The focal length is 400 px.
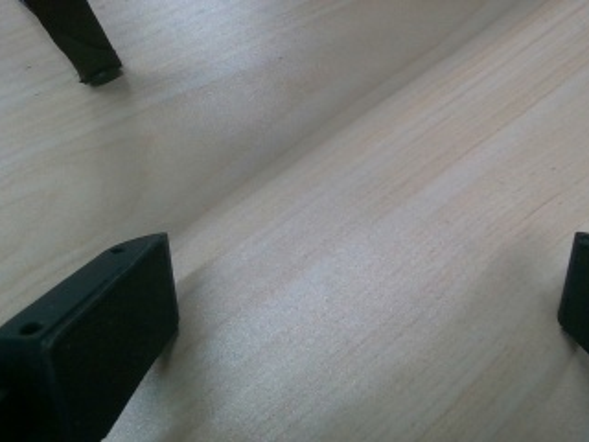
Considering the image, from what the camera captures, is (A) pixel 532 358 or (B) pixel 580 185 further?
(B) pixel 580 185

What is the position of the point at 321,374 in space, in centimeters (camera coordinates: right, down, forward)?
(0.8, 4.5, 11.6)

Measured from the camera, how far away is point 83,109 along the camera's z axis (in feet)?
0.551

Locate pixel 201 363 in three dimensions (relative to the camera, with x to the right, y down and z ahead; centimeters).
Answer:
(-2.3, 3.6, 10.1)

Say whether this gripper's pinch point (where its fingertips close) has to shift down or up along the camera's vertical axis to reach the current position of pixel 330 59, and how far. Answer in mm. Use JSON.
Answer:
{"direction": "up", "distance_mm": 76}

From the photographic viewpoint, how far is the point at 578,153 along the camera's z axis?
0.467ft

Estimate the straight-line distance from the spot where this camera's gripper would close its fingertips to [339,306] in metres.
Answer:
0.025

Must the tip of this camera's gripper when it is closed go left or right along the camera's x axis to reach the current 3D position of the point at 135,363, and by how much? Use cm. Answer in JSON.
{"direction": "left", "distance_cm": 5.0}

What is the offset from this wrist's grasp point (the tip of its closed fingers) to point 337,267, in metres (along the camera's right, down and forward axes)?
(-0.005, 0.009, 0.019)

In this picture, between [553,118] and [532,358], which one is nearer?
[532,358]

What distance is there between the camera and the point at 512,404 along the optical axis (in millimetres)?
108

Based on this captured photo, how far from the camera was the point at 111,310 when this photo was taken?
7.1cm

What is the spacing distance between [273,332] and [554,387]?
0.078 m

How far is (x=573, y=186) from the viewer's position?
136 millimetres

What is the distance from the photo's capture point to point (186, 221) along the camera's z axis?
14.2 centimetres

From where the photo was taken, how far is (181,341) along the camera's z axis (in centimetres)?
10.3

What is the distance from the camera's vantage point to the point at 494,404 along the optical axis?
10.9 cm

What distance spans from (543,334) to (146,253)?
0.323 feet

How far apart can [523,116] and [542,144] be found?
14mm

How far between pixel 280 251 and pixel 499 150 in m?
0.091

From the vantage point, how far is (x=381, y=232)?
134 mm

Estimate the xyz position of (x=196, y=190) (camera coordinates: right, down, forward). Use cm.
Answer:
(-3.5, -1.1, 14.7)

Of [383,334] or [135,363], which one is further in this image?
[383,334]

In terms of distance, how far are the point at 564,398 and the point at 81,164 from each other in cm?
17.4
